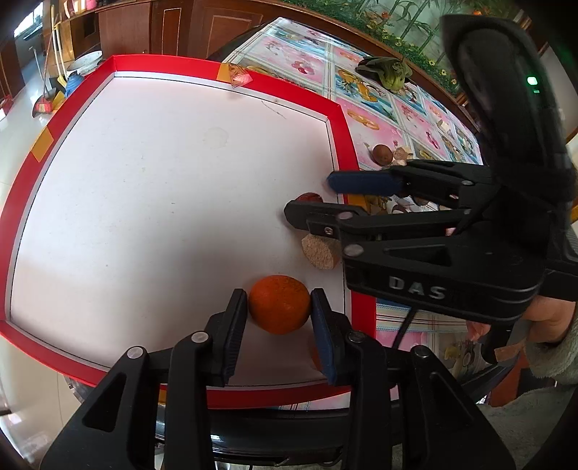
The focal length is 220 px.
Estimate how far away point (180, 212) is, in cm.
13.1
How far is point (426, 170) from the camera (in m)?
0.12
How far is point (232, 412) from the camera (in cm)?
10.2
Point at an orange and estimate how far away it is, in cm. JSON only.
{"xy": [280, 300], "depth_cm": 10.6}
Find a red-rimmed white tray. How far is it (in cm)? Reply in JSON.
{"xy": [145, 204], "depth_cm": 12.4}
